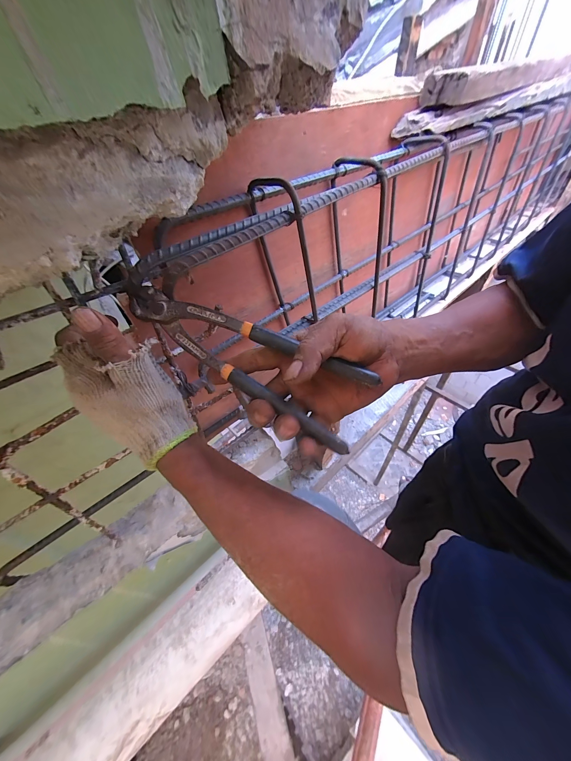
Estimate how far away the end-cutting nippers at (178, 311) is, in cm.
22.4
